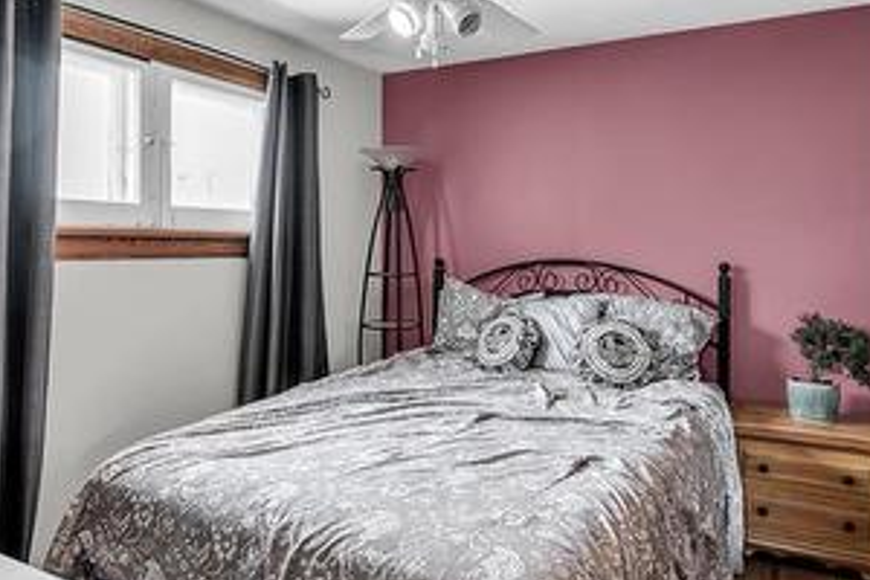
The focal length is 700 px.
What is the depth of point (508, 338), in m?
3.346
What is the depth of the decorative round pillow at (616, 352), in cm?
304.5
